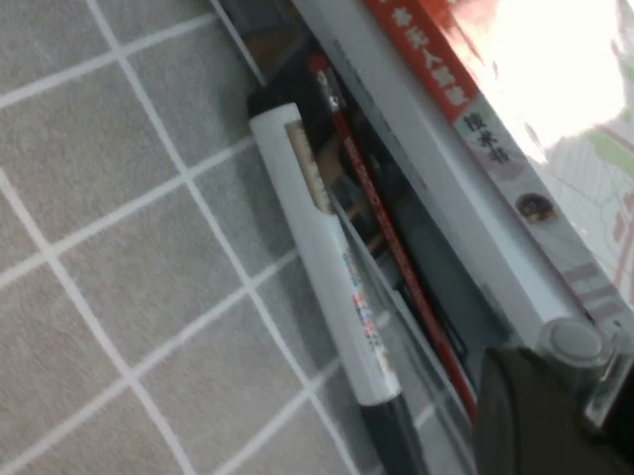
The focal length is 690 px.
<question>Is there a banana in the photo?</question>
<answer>No, there isn't.</answer>
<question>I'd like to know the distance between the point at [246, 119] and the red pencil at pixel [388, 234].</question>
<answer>63 millimeters</answer>
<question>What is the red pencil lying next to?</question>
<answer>The red pencil is lying between a white pen-like object and a book.</answer>
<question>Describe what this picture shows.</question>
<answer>A close-up from above shows a red pencil, a white pen-like object with a dark end and a book with Chinese writing on its spine, over a grey surface with a grid of white lines.</answer>
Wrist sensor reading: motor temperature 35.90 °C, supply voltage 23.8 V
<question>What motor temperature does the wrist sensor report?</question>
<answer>35.90 °C</answer>
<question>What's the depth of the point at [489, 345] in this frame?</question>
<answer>270 millimeters</answer>
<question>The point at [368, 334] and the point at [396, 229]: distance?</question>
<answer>42 millimeters</answer>
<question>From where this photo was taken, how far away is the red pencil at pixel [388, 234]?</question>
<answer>241 millimeters</answer>
